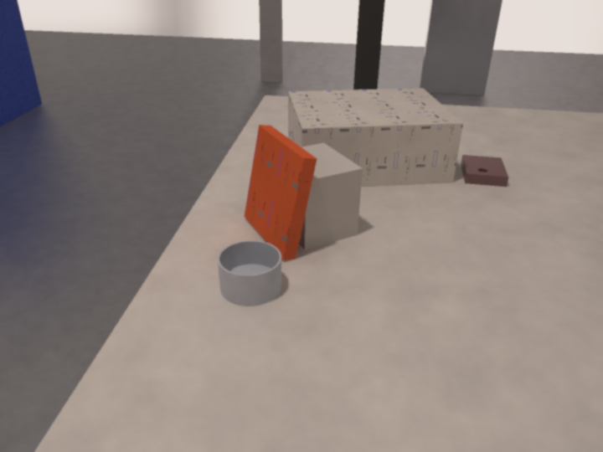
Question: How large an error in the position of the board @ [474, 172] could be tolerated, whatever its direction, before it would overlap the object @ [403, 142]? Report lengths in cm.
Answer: About 2 centimeters.

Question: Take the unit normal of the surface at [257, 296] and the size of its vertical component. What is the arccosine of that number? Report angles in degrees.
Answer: About 90 degrees.

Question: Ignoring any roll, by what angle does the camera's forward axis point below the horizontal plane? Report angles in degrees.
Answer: About 30 degrees.

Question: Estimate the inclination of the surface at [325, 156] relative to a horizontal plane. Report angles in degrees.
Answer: About 0 degrees.

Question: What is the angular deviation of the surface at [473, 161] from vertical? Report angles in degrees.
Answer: About 90 degrees.

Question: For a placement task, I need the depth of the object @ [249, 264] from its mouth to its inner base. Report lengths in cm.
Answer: About 3 centimeters.

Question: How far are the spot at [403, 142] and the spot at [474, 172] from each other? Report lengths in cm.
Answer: About 13 centimeters.

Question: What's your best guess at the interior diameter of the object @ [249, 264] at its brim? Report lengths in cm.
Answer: About 6 centimeters.

